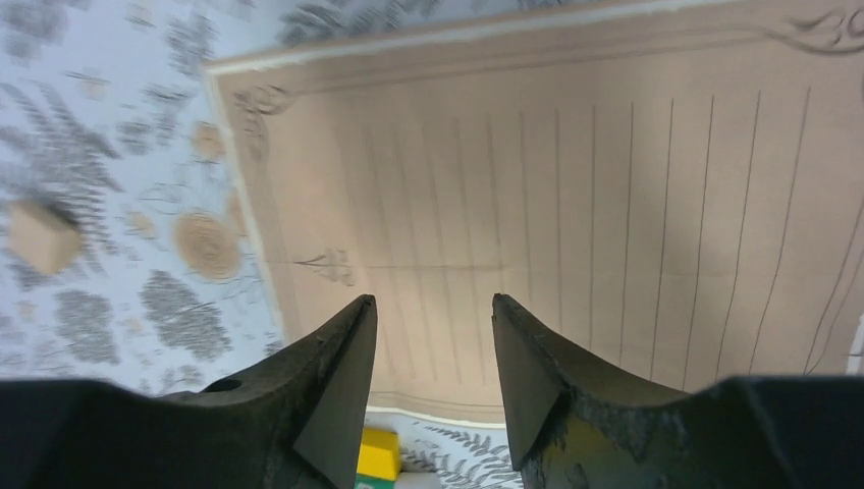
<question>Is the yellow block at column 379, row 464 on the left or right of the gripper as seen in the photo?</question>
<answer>left</answer>
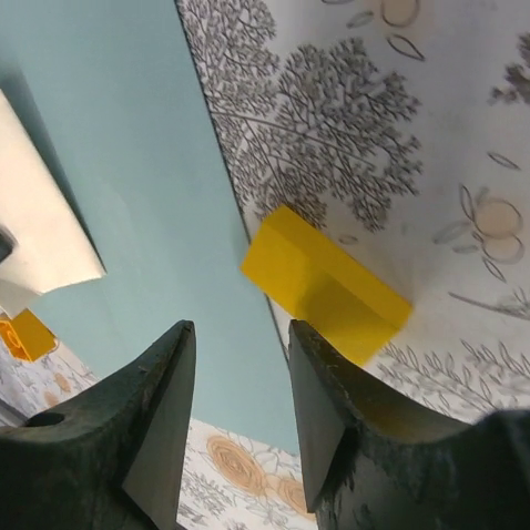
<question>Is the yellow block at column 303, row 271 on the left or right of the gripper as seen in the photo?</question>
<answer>right</answer>
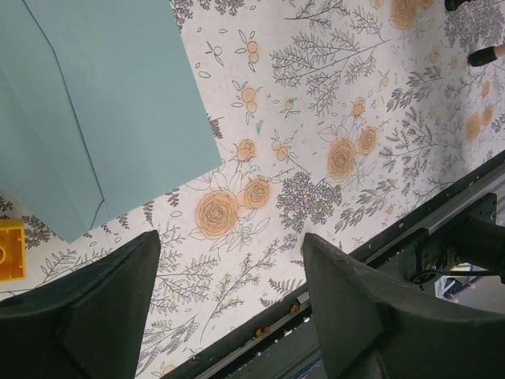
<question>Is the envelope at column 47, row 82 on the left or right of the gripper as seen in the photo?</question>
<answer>left</answer>
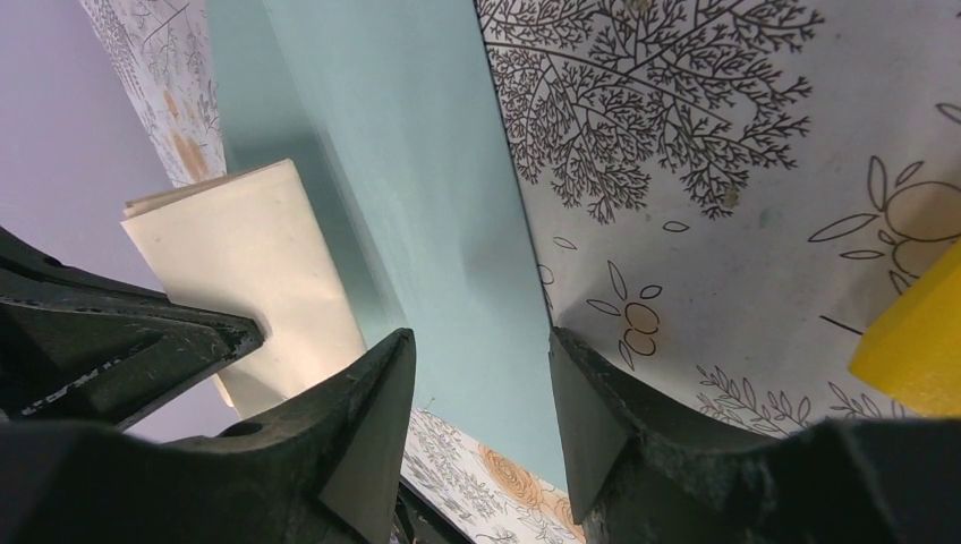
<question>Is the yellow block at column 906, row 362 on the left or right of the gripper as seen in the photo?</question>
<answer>right</answer>
